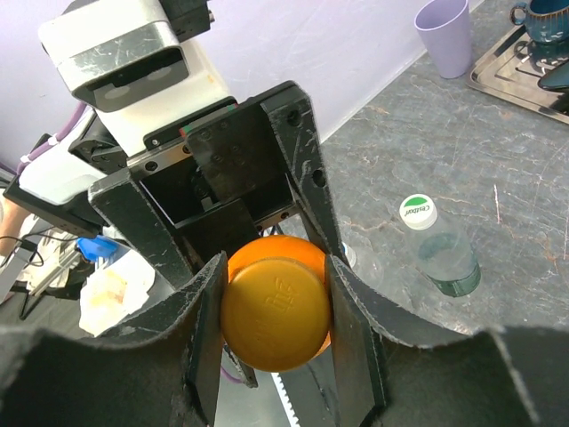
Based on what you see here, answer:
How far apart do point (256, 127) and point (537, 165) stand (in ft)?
1.71

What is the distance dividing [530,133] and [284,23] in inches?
18.76

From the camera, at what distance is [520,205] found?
49.4 centimetres

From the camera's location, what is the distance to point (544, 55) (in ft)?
1.93

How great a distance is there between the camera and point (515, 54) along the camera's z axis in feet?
2.03

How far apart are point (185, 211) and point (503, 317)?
446 millimetres

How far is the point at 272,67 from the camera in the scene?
28.35 inches

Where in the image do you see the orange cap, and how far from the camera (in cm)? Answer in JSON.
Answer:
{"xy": [276, 313], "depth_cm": 12.1}

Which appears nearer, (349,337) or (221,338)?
(349,337)

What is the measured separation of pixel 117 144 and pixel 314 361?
1.454 ft

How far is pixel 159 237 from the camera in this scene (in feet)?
0.52

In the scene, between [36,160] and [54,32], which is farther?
[36,160]

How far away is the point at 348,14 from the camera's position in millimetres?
713

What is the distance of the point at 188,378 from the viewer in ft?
0.27

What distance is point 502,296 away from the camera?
45.2 centimetres

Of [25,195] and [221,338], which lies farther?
[25,195]

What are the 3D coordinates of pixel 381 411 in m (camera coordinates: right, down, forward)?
(0.020, 0.040, 0.071)

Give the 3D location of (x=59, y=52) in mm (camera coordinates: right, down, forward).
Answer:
(-78, -56, 119)
